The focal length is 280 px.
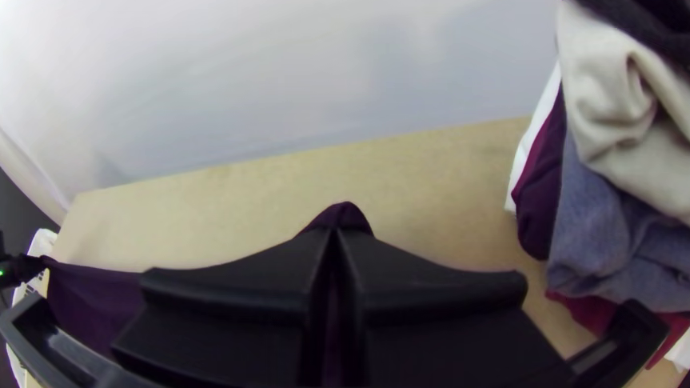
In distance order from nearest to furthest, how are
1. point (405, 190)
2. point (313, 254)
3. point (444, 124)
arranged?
point (313, 254) < point (405, 190) < point (444, 124)

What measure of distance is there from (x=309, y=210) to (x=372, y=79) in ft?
0.567

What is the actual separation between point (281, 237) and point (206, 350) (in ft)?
0.683

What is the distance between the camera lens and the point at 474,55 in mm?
264

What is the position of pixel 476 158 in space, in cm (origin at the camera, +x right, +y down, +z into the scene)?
(11.8, -2.9, 22.5)

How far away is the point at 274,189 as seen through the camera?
0.897ft

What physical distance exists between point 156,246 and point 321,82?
288 millimetres

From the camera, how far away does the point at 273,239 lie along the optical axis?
23.8cm

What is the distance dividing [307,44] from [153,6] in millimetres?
208

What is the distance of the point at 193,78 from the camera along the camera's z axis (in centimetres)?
30.5

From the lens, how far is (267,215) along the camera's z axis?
0.839 ft

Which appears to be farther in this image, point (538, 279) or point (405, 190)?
point (405, 190)

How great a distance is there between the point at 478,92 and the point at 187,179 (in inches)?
15.83

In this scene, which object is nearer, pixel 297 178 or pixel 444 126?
pixel 297 178

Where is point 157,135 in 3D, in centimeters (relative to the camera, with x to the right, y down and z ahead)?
(-32.8, -9.2, 39.0)

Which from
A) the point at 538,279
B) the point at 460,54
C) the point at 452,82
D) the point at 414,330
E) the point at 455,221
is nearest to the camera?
the point at 414,330

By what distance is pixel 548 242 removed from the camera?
0.093 m

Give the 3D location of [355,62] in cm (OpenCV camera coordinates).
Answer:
(1.3, -15.0, 28.7)

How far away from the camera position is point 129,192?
37.0cm

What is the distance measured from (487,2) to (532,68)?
0.361ft

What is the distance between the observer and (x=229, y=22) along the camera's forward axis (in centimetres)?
24.4

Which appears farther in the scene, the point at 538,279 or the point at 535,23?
the point at 535,23

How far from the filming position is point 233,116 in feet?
1.165
